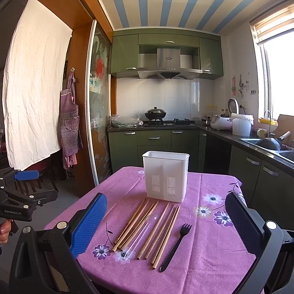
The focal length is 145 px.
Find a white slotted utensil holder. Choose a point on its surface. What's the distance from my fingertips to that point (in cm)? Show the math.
Where the fingertips would meet: at (165, 194), depth ≈ 12.9 cm
White slotted utensil holder: at (165, 179), depth ≈ 46.0 cm
Forward = object depth − fingertip depth = 46.0 − 12.9 = 33.1 cm
Right of the fingertips ≈ 0.4 cm
Down from the fingertips ≈ 4.4 cm
Distance = √(forward² + right² + down²) = √(33.1² + 0.4² + 4.4²) = 33.4 cm
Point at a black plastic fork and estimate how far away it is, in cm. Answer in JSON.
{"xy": [177, 244], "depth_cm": 30.4}
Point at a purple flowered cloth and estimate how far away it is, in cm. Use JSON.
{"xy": [212, 270], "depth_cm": 22.2}
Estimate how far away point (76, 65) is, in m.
1.126
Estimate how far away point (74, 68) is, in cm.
113.4
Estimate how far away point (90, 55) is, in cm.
107.7
